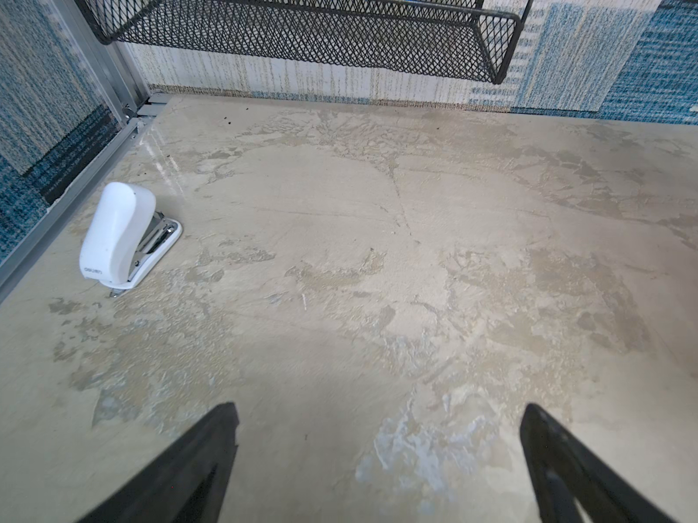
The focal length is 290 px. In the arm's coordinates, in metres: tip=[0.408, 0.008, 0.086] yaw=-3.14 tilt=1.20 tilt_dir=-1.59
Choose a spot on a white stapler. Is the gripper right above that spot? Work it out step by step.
White stapler: at (119, 236)
Spot straight below the gripper: (364, 462)
Offset right in the image ≈ -0.152 m
Offset up in the image ≈ 0.101 m
Image right, in the arm's axes = (cos(yaw), sin(yaw)) = (cos(-3.14), sin(-3.14)) = (-1.000, -0.002)
Image up, in the arm's axes = (-sin(yaw), cos(yaw)) = (0.002, -1.000)
Move = offset right · image right + offset up · image up = -0.152 · (-1.000, -0.002) + 0.101 · (0.002, -1.000) = (0.152, -0.101) m
Goal = tip + move = (0.408, 0.008) + (0.152, -0.101) = (0.560, -0.093) m
Distance to move = √(0.152² + (-0.101)²) = 0.182 m
Lined up (within 0.02 m)? 0.182 ≥ 0.02, so no
